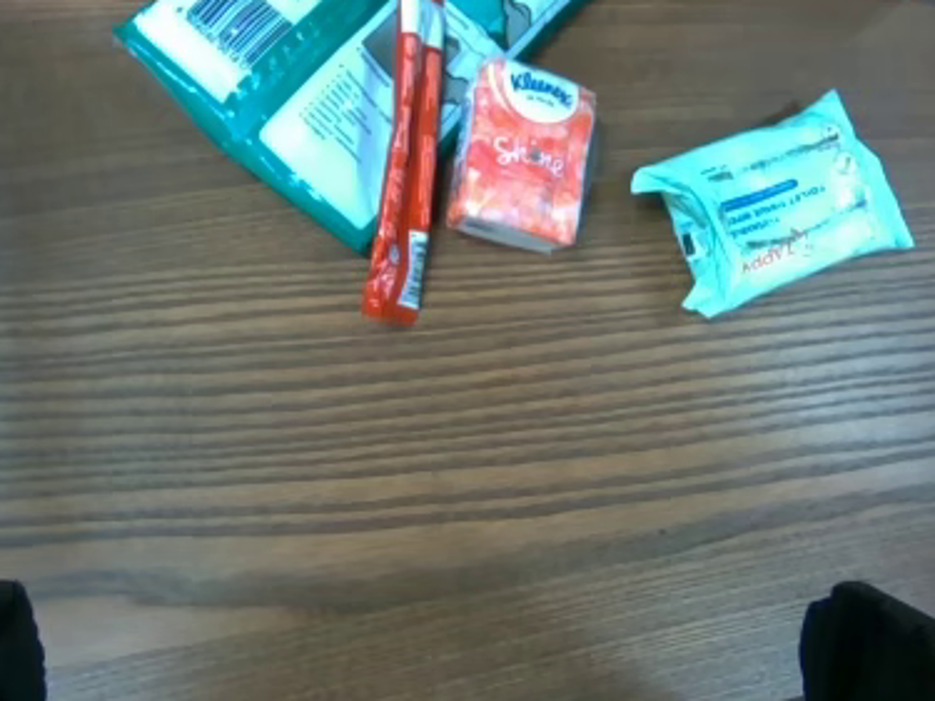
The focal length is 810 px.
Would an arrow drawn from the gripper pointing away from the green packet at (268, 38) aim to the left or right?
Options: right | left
right
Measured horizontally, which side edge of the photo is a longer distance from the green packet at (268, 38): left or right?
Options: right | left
right
